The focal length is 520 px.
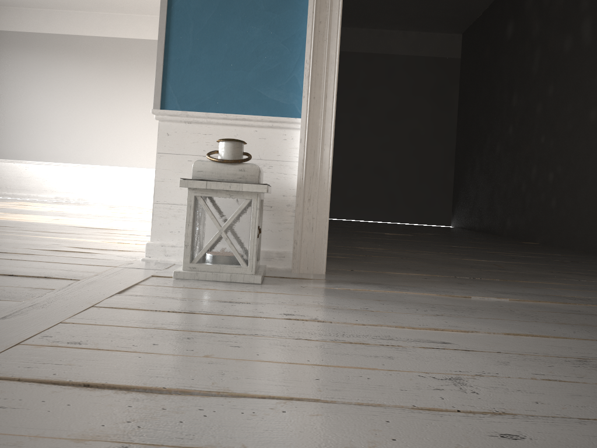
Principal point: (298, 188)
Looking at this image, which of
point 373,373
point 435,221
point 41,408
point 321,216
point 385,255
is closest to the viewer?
point 41,408

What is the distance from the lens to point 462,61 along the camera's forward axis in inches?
311

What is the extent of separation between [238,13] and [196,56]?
0.24 metres

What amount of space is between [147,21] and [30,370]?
26.7 feet

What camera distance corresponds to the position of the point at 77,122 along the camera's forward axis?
808 centimetres

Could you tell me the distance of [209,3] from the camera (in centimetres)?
204

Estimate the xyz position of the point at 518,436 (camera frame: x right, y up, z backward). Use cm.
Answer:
(28, -32, -66)

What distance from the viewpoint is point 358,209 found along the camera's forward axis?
8.01 m

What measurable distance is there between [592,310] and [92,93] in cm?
793

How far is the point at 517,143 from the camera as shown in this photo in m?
5.64

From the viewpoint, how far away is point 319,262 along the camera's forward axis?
1.98 m

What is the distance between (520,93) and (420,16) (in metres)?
2.34

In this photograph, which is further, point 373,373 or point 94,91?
point 94,91

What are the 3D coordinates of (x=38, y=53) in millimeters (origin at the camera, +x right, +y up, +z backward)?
(-4093, 2118, -8110)

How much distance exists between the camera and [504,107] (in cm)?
610

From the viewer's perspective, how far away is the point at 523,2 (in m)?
5.73

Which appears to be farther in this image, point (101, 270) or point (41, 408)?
point (101, 270)

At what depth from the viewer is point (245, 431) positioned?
63cm

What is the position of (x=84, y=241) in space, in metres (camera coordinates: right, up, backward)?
(-1.08, -0.27, -2.61)

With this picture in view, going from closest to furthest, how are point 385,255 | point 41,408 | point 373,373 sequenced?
point 41,408, point 373,373, point 385,255

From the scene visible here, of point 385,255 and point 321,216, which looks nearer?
point 321,216

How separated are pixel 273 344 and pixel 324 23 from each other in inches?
54.2

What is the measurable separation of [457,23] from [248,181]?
6.81 m
